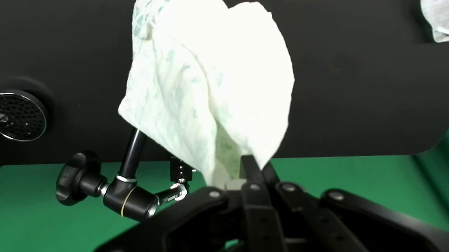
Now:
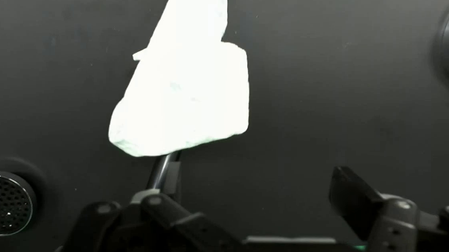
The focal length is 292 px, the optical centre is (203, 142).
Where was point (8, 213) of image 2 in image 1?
[26, 124]
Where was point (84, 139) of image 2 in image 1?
[83, 63]
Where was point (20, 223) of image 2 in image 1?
[37, 132]
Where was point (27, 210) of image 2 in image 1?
[42, 122]
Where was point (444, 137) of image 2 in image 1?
[399, 71]
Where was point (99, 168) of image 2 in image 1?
[97, 89]
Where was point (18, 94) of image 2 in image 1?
[20, 20]
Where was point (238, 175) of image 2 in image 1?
hidden
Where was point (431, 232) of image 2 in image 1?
on the gripper
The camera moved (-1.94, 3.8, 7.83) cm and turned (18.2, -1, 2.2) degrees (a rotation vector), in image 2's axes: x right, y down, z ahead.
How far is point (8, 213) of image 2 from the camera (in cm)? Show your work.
Same point in image 1: (26, 124)
Lens distortion: small
With the camera's turn undone = (26, 124) rotated by (-18.2, 1, -2.2) degrees = (28, 225)
Parallax in x = 28 - 8 = 20 px
Pixels from centre = 28 - 203 = -175 px
Depth = (focal length * move right - pixels from centre * move ahead) / parallax = (292 * (-1.94) - (-175) * 7.83) / 20 = (-566.48 - (-1370.25)) / 20 = 803.77 / 20 = 40.2 cm
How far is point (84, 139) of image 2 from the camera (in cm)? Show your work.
Same point in image 1: (83, 63)
Lens distortion: small
With the camera's turn undone = (83, 63) rotated by (-18.2, 1, -2.2) degrees = (91, 162)
Parallax in y = 162 - 139 = 23 px
Pixels from centre = 162 - 142 = 20 px
Depth = (focal length * move down - pixels from centre * move ahead) / parallax = (292 * 3.8 - 20 * 7.83) / 23 = (1109.6 - 156.6) / 23 = 953 / 23 = 41.4 cm
